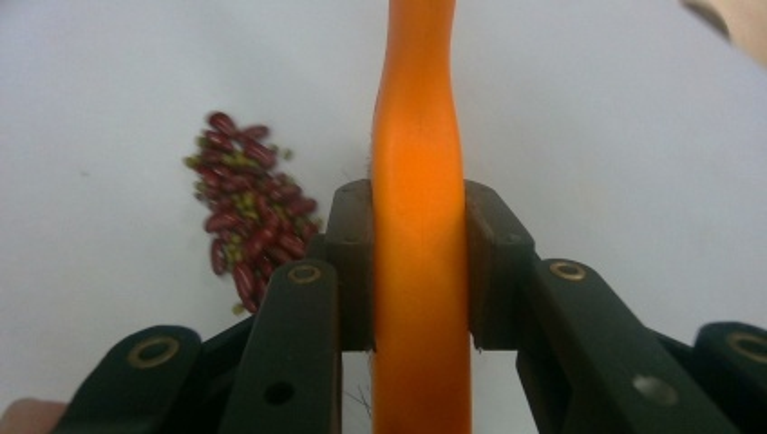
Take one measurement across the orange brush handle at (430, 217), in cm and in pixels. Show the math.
Real span ~ 1.8 cm
Endpoints: (375, 217), (463, 217)
Apparent span = 463 - 375 = 88 px
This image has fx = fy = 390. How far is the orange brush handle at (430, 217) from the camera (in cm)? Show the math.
Depth = focal length * real span / apparent span = 390 * 1.8 / 88 = 8.0 cm
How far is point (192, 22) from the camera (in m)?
0.195
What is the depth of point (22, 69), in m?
0.181
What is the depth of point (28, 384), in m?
0.156
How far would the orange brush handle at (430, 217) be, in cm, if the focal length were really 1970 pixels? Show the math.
Depth = focal length * real span / apparent span = 1970 * 1.8 / 88 = 40.3 cm
